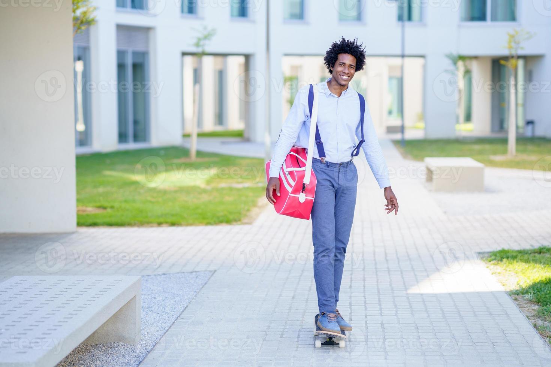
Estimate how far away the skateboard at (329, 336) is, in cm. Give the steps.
Endpoints: (319, 314), (319, 347)
Real size ≈ 22.9 cm
Apparent size = 347 - 314 = 33 px
Focal length ≈ 680 px
Depth = focal length × real size / apparent size = 680 × 22.9 / 33 = 471.9 cm
